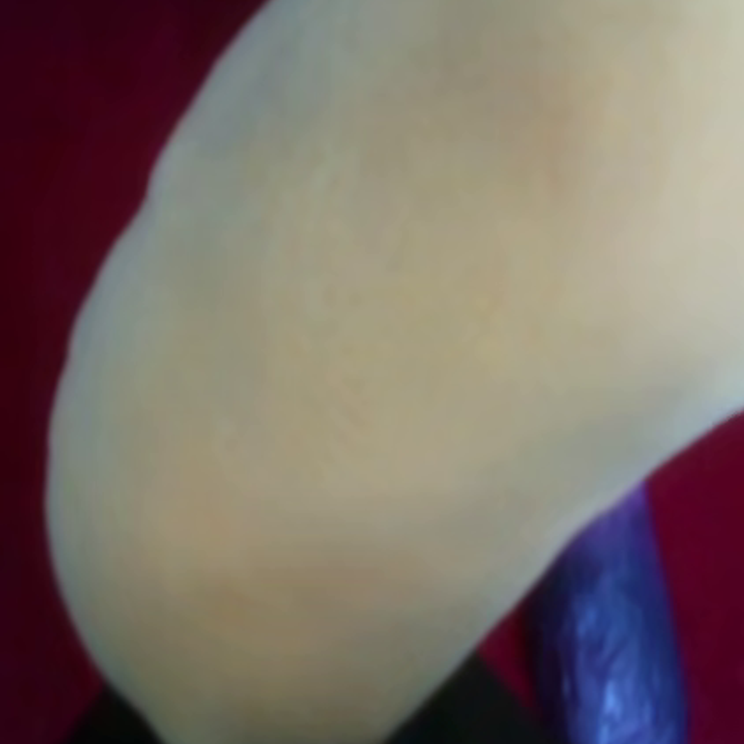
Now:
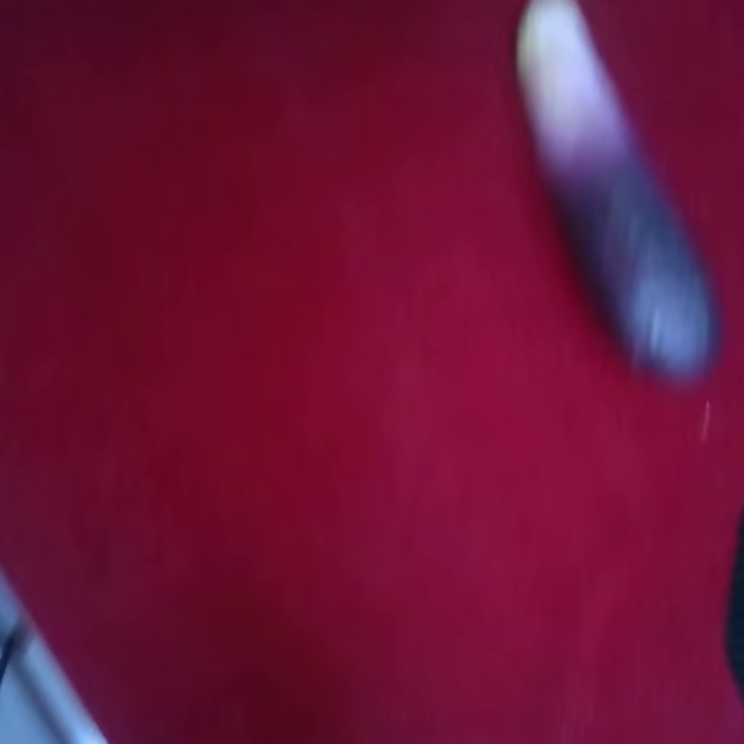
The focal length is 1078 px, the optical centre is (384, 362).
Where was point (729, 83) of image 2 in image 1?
[738, 451]
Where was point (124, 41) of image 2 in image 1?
[2, 215]
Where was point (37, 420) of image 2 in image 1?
out of view
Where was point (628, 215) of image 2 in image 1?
[598, 618]
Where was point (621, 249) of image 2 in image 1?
[579, 656]
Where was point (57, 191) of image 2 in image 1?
out of view
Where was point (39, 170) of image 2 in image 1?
out of view
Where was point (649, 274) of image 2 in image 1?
[605, 699]
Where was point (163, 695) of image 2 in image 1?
out of view
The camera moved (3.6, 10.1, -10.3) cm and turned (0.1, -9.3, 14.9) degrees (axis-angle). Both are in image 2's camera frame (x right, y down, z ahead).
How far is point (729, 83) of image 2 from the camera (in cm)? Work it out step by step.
Same point in image 1: (738, 451)
Lens distortion: small
Corrected for the turn = (738, 451) rotated by (-0.1, 9.3, -14.9) degrees = (955, 335)
Shift in y = 335 - 83 = 252 px
Pixels from centre = 335 - 362 = -27 px
Depth = (focal length · move down - pixels from centre · move ahead) / shift = (1078 · 10.1 - (-27) · (-10.3)) / 252 = (10887.8 - 278.1) / 252 = 10609.7 / 252 = 42.1 cm
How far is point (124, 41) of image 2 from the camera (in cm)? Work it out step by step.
Same point in image 1: (2, 215)
Lens distortion: small
Corrected for the turn = (2, 215) rotated by (-0.1, 9.3, -14.9) degrees = (165, 300)
Shift in y = 300 - 41 = 259 px
Pixels from centre = 300 - 362 = -62 px
Depth = (focal length · move down - pixels from centre · move ahead) / shift = (1078 · 10.1 - (-62) · (-10.3)) / 259 = (10887.8 - 638.6) / 259 = 10249.2 / 259 = 39.6 cm
